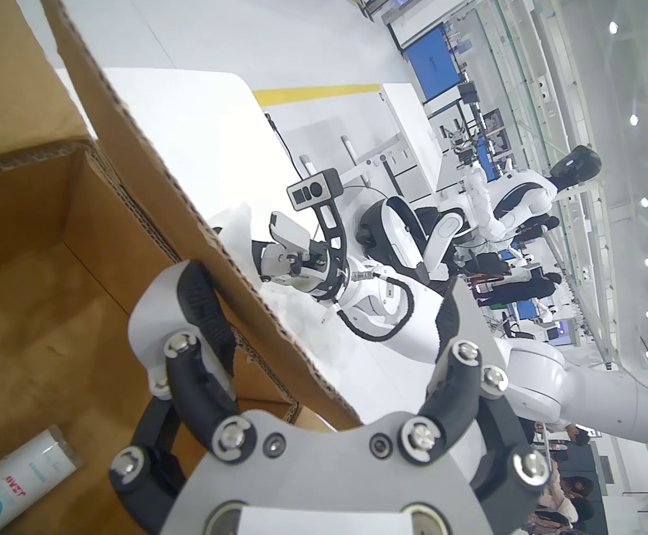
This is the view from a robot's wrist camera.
Question: Which is nearer in depth, point (457, 48) or point (362, 120)?
Answer: Point (362, 120), I think.

Question: What's farther from the viewpoint: point (521, 294) or point (378, 333)?
Answer: I think point (521, 294).

Question: I want to know how far point (587, 115) is from the camera.
Answer: Estimated at 4.6 meters.

Question: please estimate depth for point (136, 14)
Answer: Approximately 1.0 meters.

Question: Is point (62, 362) nearer than 0.09 meters to the camera or not? Yes or no?
Answer: no

